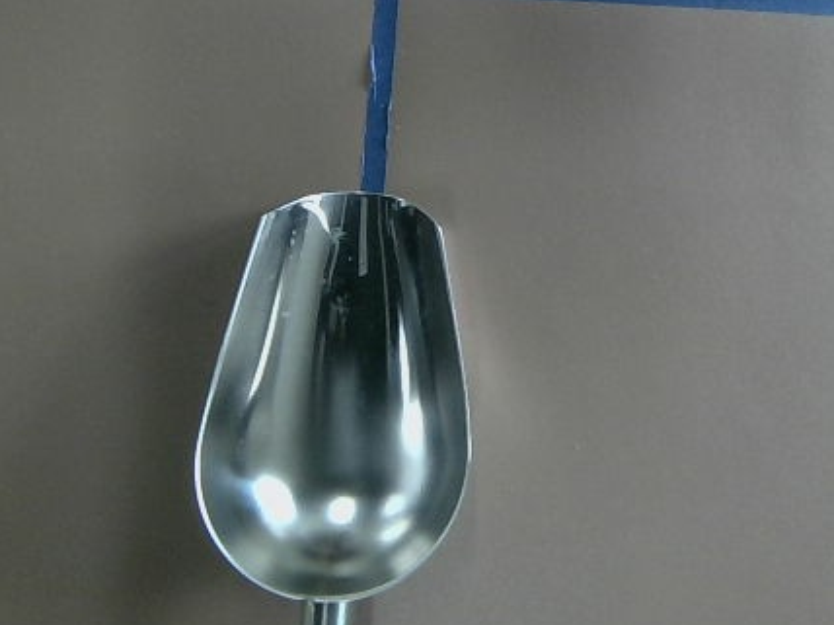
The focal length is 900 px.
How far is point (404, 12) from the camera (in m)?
0.373
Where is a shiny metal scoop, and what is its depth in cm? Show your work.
Pixel: (336, 446)
Edge pixels: (296, 599), (396, 198)
Apparent size = sqrt((396 - 296)^2 + (599 - 198)^2) = 413 px
Physical size ≈ 14.9 cm
Depth = focal length * physical size / apparent size = 900 * 14.9 / 413 = 32.5 cm
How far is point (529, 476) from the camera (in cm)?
36.0
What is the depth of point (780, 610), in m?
0.355
